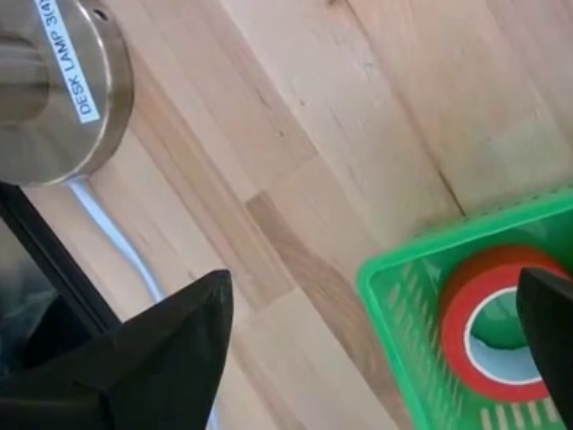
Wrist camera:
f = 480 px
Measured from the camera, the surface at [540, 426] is 21 centimeters away.
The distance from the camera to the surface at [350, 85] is 20 centimeters.
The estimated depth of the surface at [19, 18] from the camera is 22 centimeters.
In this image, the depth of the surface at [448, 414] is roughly 20 centimeters.
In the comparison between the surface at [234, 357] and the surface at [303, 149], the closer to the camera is the surface at [303, 149].
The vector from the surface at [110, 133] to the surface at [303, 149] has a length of 9 centimeters.
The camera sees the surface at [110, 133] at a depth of 23 centimeters.
